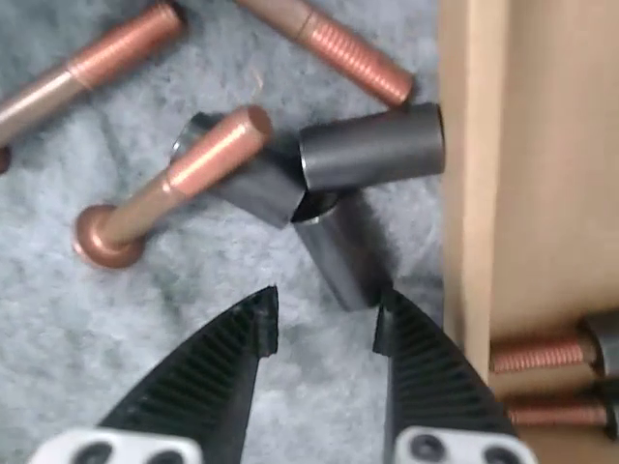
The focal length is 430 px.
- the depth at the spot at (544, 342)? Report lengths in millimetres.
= 149
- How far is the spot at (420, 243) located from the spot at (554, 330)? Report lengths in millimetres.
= 60
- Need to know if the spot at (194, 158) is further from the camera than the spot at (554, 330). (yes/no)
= No
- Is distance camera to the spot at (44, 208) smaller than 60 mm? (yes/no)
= No
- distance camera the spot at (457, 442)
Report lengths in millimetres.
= 74
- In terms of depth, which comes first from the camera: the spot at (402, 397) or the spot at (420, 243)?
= spot at (402, 397)
